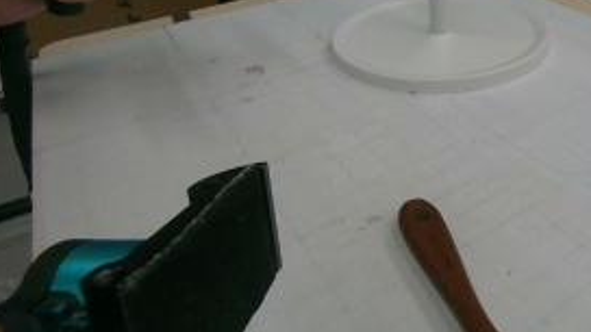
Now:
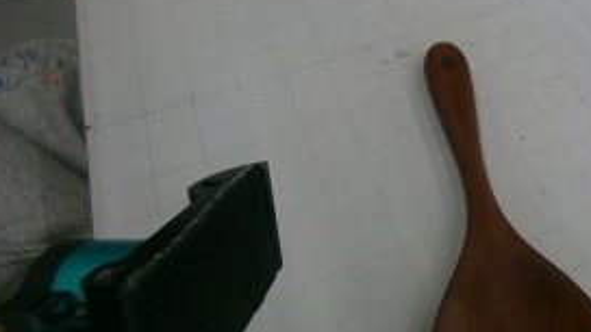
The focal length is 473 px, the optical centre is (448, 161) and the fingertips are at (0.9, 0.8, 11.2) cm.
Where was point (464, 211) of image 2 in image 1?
out of view
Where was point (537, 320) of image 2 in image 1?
out of view
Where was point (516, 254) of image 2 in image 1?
out of view
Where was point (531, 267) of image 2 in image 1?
out of view
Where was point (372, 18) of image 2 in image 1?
[340, 192]
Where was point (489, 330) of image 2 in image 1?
out of view
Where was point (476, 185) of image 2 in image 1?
[478, 324]
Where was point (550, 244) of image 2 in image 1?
out of view
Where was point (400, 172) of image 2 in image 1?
out of view
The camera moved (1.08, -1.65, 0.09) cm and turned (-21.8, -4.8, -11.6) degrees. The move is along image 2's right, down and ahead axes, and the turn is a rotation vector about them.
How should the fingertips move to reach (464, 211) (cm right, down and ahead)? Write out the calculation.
Same point in image 1: out of view, so can't triangulate
Depth by eye ≈ 21.4 cm
Right of the camera = (x - centre x) · depth / focal length = (464 - 448) · 21.4 / 473 = 0.7 cm
Down from the camera = (y - centre y) · depth / focal length = (211 - 161) · 21.4 / 473 = 2.3 cm
Offset = (right, down, depth) - fingertips = (0.7, 2.3, 21.4) - (0.9, 0.8, 11.2) = (-0.2, 1.5, 10.2) cm
If I closed now, would that point be between the fingertips? no
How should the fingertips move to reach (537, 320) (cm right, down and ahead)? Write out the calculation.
Same point in image 1: out of view, so can't triangulate
Depth by eye ≈ 18.0 cm
Right of the camera = (x - centre x) · depth / focal length = (537 - 448) · 18.0 / 473 = 3.4 cm
Down from the camera = (y - centre y) · depth / focal length = (320 - 161) · 18.0 / 473 = 6.1 cm
Offset = (right, down, depth) - fingertips = (3.4, 6.1, 18.0) - (0.9, 0.8, 11.2) = (2.5, 5.3, 6.8) cm
If I closed now, would that point be between the fingertips? no
